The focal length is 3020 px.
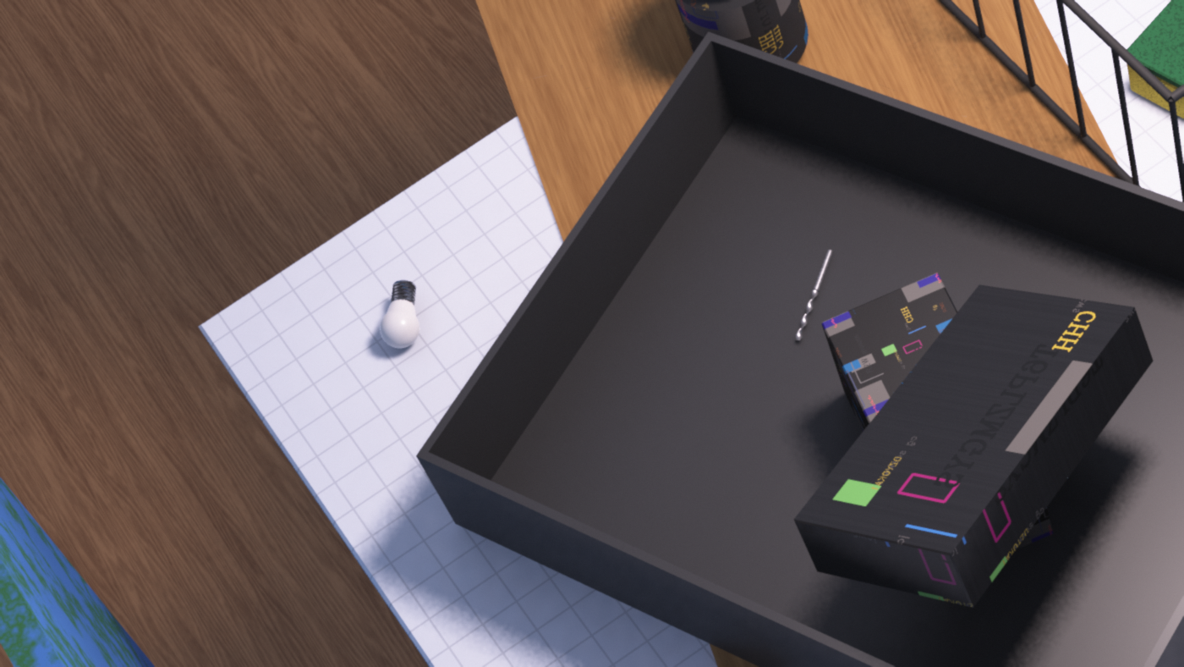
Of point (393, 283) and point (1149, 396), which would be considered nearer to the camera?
point (1149, 396)

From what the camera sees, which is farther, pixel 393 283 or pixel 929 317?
pixel 393 283

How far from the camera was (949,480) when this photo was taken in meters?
1.45

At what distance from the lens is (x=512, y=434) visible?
165.8cm

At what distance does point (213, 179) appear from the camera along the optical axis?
2.72m

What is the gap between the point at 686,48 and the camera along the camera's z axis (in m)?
1.79

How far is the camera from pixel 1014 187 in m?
1.63

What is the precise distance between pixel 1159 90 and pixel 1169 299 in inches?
5.49

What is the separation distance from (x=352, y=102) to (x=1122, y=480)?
4.243 ft

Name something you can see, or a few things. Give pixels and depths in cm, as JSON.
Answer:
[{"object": "box", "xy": [974, 443], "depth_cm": 146.5}, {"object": "bulb", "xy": [401, 316], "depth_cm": 170.8}]

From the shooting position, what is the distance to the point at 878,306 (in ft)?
5.14

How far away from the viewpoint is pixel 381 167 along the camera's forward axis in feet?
8.78

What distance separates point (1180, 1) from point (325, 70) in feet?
4.00

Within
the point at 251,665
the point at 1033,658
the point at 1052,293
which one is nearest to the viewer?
the point at 1033,658

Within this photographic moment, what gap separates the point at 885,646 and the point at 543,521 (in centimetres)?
18.7

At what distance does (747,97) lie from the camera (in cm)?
172.1

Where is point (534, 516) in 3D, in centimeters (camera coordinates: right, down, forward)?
(-3.0, 9.5, 156.2)

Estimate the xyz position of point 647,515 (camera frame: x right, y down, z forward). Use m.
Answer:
(0.030, 0.098, 1.619)
